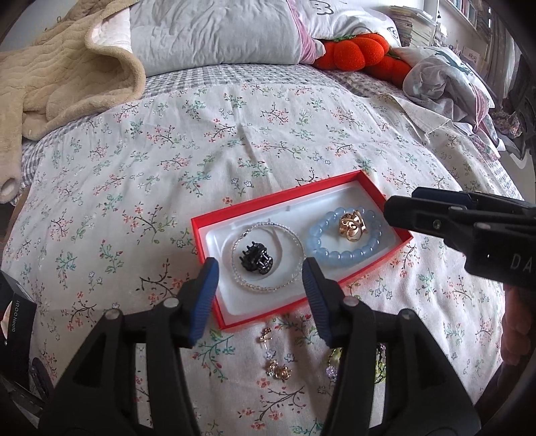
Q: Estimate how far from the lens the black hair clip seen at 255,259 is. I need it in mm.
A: 157 millimetres.
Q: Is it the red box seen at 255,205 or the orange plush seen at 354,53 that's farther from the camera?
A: The orange plush.
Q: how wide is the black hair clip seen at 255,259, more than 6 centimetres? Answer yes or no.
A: No.
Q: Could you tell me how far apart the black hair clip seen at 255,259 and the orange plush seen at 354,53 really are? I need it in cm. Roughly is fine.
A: 79 centimetres.
